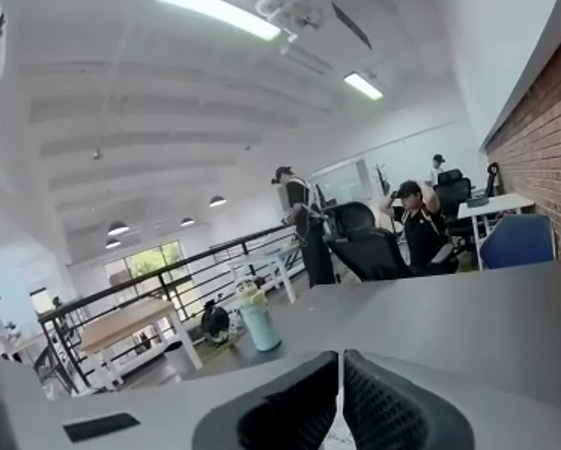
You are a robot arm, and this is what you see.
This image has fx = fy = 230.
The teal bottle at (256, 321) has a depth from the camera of 25.0 inches.
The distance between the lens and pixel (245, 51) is 113.0 inches.
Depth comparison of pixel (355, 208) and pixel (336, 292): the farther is pixel (355, 208).
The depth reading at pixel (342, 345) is 20.3 inches.
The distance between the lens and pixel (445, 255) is 44.3 inches.
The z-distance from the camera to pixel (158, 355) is 111.8 inches.
